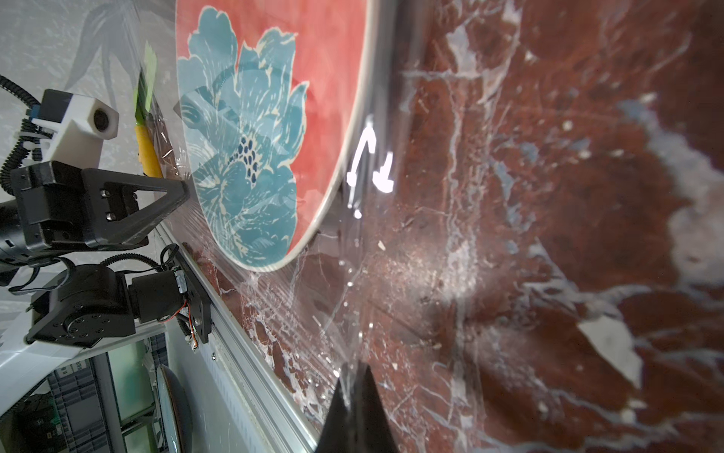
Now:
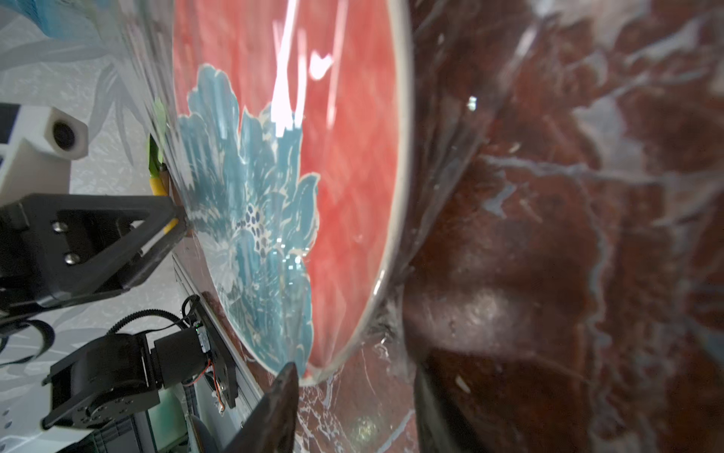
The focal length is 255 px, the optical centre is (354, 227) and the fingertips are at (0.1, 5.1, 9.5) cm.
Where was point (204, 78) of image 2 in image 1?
[206, 20]
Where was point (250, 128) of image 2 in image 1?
[247, 61]
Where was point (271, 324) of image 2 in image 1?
[258, 235]
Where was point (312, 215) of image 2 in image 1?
[301, 122]
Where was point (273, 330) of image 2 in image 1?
[260, 238]
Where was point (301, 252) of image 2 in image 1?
[288, 161]
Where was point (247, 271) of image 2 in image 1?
[238, 198]
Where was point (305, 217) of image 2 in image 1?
[294, 127]
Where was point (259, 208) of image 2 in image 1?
[252, 136]
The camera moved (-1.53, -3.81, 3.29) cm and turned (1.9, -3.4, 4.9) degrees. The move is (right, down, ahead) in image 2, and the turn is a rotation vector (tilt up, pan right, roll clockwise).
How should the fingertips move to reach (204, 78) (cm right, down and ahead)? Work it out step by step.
In image 1: (206, 20)
Lens distortion: small, but non-square pixels can throw off triangulation
Depth ≈ 15.9 cm
Right of the camera ≈ -9.3 cm
Down from the camera ≈ -8.7 cm
Offset = (right, down, depth) - fingertips = (-9.3, -8.7, 15.9) - (0.1, 5.1, 9.5) = (-9.4, -13.8, 6.4) cm
Between the fingers? no
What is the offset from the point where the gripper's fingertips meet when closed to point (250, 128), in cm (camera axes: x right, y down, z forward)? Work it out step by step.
In image 1: (247, 61)
Lens distortion: small, but non-square pixels can throw off triangulation
Depth ≈ 13.3 cm
Right of the camera ≈ -5.4 cm
Down from the camera ≈ -4.8 cm
Offset = (right, down, depth) - fingertips = (-5.4, -4.8, 13.3) - (0.1, 5.1, 9.5) = (-5.5, -9.9, 3.8) cm
Between the fingers? no
